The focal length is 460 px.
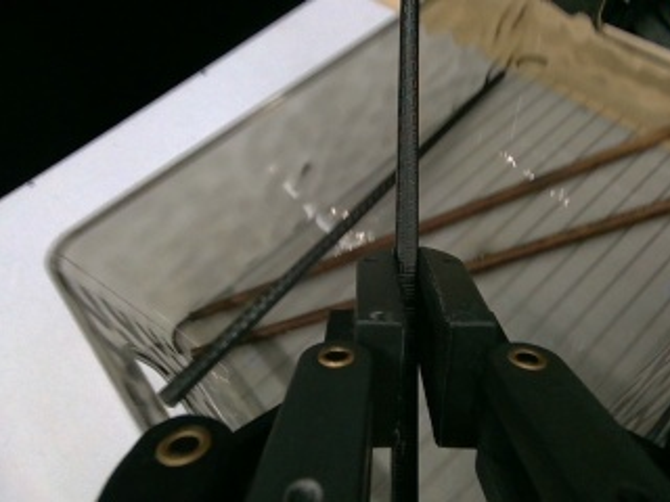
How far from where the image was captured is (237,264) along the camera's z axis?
214 mm

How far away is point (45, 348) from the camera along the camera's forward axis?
22.0 cm

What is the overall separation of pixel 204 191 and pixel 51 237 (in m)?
0.131

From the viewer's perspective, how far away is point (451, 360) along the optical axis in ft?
0.239

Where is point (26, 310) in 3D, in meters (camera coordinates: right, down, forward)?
(-0.153, 0.030, 0.232)

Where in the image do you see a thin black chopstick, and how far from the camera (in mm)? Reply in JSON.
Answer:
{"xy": [407, 126], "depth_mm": 99}

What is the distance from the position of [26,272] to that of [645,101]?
0.329 m

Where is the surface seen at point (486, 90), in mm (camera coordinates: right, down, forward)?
(85, -90, 250)

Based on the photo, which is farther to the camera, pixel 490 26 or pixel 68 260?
pixel 490 26

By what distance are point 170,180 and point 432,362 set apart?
12.1 centimetres

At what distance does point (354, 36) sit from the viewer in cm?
29.4

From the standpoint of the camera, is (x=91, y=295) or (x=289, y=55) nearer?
(x=91, y=295)

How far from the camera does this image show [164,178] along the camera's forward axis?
0.162 metres

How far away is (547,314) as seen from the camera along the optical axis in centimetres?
18.1

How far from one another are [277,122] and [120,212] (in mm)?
66

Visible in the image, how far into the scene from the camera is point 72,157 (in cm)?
28.4

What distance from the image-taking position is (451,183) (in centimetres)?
22.4

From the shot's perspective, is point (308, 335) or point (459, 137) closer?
point (308, 335)
